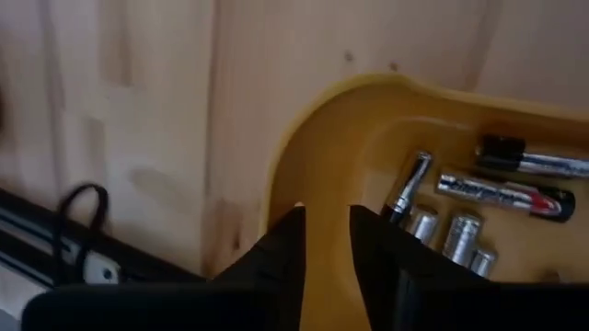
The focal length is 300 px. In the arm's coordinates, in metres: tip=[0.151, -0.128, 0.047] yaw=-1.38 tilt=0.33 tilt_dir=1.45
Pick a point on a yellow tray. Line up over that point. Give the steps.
Yellow tray: at (383, 115)
Going straight down, the gripper lands at: (344, 186)
Gap right in the picture ≈ 0.016 m
Gap up in the picture ≈ 0.036 m
Picture right, in the arm's axes = (cos(yaw), sin(yaw)) = (cos(-1.38), sin(-1.38)) = (0.190, -0.982)
Picture up, in the arm's axes = (-sin(yaw), cos(yaw)) = (0.982, 0.190)
Move = gap right × picture right + gap up × picture up = 0.016 × (0.190, -0.982) + 0.036 × (0.982, 0.190) = (0.038, -0.009) m
Target = tip + move = (0.151, -0.128) + (0.038, -0.009) = (0.189, -0.137) m
Distance to move = √(0.038² + (-0.009)²) = 0.039 m
Lined up already (within 0.02 m)? 0.039 ≥ 0.02, so no
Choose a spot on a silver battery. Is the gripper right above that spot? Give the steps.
Silver battery: at (485, 256)
Going straight down, the gripper lands at: (344, 186)
Gap right in the picture ≈ 0.067 m
Gap up in the picture ≈ -0.028 m
Picture right, in the arm's axes = (cos(yaw), sin(yaw)) = (cos(-1.38), sin(-1.38)) = (0.190, -0.982)
Picture up, in the arm's axes = (-sin(yaw), cos(yaw)) = (0.982, 0.190)
Move = gap right × picture right + gap up × picture up = 0.067 × (0.190, -0.982) + (-0.028) × (0.982, 0.190) = (-0.015, -0.071) m
Target = tip + move = (0.151, -0.128) + (-0.015, -0.071) = (0.136, -0.199) m
Distance to move = √((-0.015)² + (-0.071)²) = 0.073 m
Lined up (within 0.02 m)? 0.073 ≥ 0.02, so no
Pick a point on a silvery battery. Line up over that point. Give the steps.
Silvery battery: at (467, 223)
Going straight down, the gripper lands at: (344, 186)
Gap right in the picture ≈ 0.057 m
Gap up in the picture ≈ -0.012 m
Picture right, in the arm's axes = (cos(yaw), sin(yaw)) = (cos(-1.38), sin(-1.38)) = (0.190, -0.982)
Picture up, in the arm's axes = (-sin(yaw), cos(yaw)) = (0.982, 0.190)
Move = gap right × picture right + gap up × picture up = 0.057 × (0.190, -0.982) + (-0.012) × (0.982, 0.190) = (-0.001, -0.058) m
Target = tip + move = (0.151, -0.128) + (-0.001, -0.058) = (0.150, -0.186) m
Distance to move = √((-0.001)² + (-0.058)²) = 0.058 m
Lined up already (within 0.02 m)? 0.058 ≥ 0.02, so no
